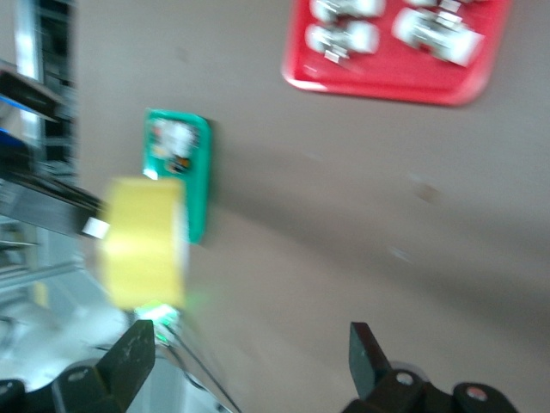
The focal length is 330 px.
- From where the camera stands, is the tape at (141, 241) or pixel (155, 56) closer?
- The tape at (141, 241) sits closer.
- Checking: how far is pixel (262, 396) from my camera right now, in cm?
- Depth: 83.6 centimetres.
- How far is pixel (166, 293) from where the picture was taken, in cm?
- It's about 30.0 centimetres away.
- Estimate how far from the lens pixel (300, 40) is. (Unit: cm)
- 61.3 centimetres.
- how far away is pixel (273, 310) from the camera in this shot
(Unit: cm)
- Close to 77.4 centimetres.
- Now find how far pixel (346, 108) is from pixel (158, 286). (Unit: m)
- I'd say 0.453 metres.
